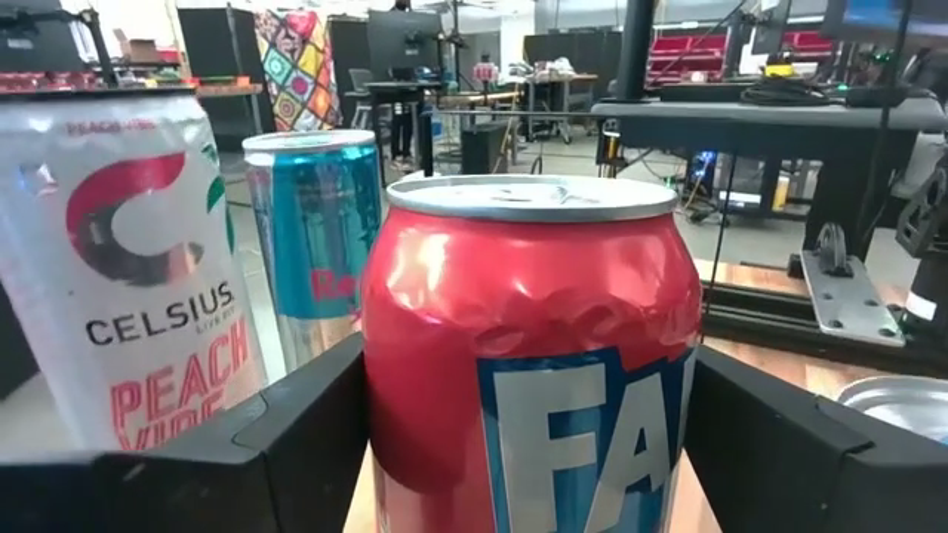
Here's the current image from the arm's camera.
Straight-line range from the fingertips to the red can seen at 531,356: 4 centimeters.
